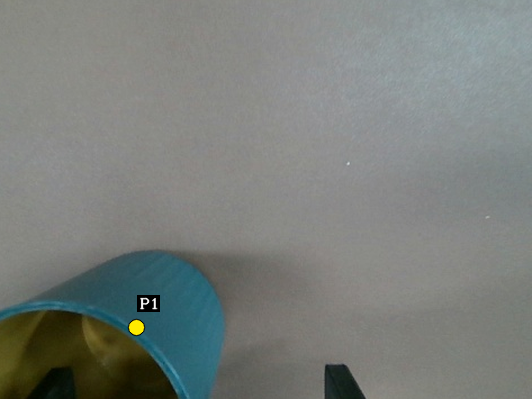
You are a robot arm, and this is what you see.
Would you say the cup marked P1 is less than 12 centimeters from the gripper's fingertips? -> Yes
